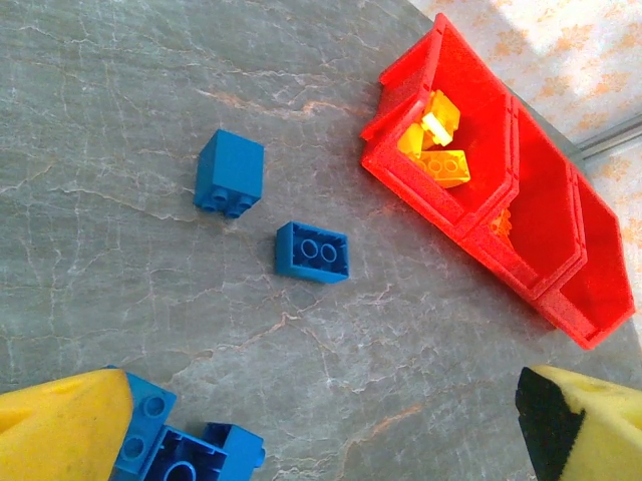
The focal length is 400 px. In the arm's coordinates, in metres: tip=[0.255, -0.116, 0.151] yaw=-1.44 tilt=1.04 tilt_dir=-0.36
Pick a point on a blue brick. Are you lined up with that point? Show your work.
Blue brick: at (154, 401)
Spot straight below the gripper: (174, 399)
Error right in the image: about -0.007 m
Error up in the image: about -0.001 m
Image right, in the arm's axes = (cos(yaw), sin(yaw)) = (cos(-1.44), sin(-1.44)) = (0.130, -0.991)
Image up, in the arm's axes = (-sin(yaw), cos(yaw)) = (0.991, 0.130)
Move = error right * image right + error up * image up = -0.007 * (0.130, -0.991) + (-0.001) * (0.991, 0.130) = (-0.002, 0.007) m
Goal = tip + move = (0.255, -0.116) + (-0.002, 0.007) = (0.253, -0.109) m
Distance to move = sqrt((-0.002)^2 + 0.007^2) = 0.007 m
Lined up (within 0.02 m)? 0.007 < 0.02, so yes
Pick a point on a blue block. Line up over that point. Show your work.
Blue block: at (228, 189)
Spot straight below the gripper: (174, 399)
Error right in the image: about 0.018 m
Error up in the image: about 0.114 m
Image right, in the arm's axes = (cos(yaw), sin(yaw)) = (cos(-1.44), sin(-1.44)) = (0.130, -0.991)
Image up, in the arm's axes = (-sin(yaw), cos(yaw)) = (0.991, 0.130)
Move = error right * image right + error up * image up = 0.018 * (0.130, -0.991) + 0.114 * (0.991, 0.130) = (0.115, -0.003) m
Goal = tip + move = (0.255, -0.116) + (0.115, -0.003) = (0.370, -0.119) m
Distance to move = sqrt(0.115^2 + (-0.003)^2) = 0.115 m
Lined up before moving (within 0.02 m)? 0.115 >= 0.02, so no
